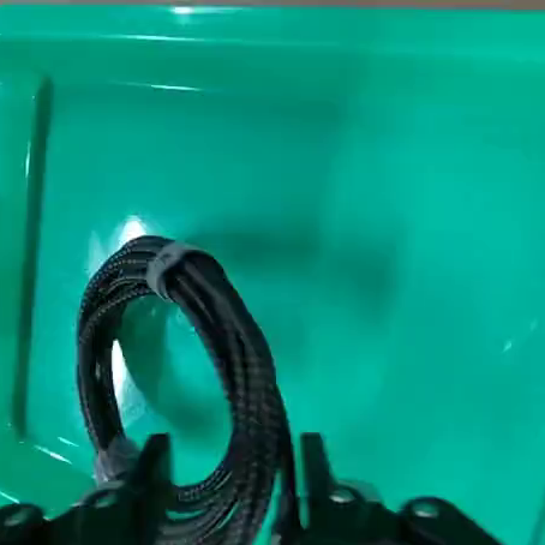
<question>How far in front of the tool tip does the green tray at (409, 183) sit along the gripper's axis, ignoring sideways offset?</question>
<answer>Approx. 1.6in.</answer>
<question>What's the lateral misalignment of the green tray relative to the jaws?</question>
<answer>Right 2.6in.</answer>
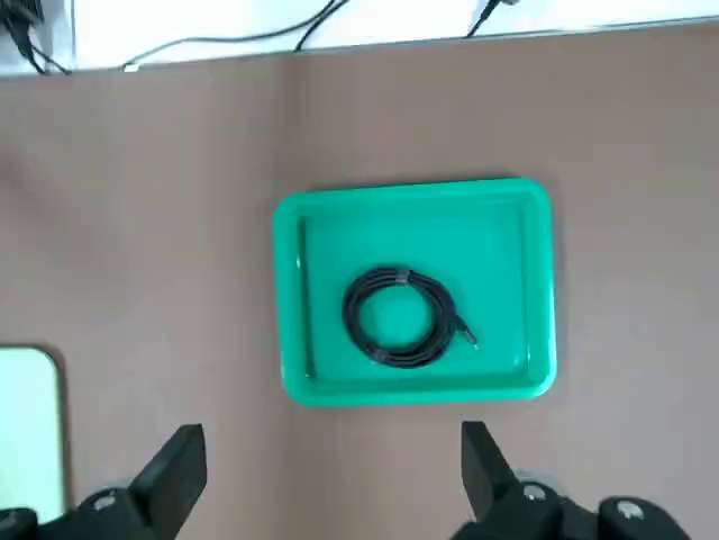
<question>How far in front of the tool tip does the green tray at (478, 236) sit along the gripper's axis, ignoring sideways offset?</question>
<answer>Approx. 15.8in.</answer>
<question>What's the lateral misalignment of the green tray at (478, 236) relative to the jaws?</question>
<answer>Right 6.1in.</answer>
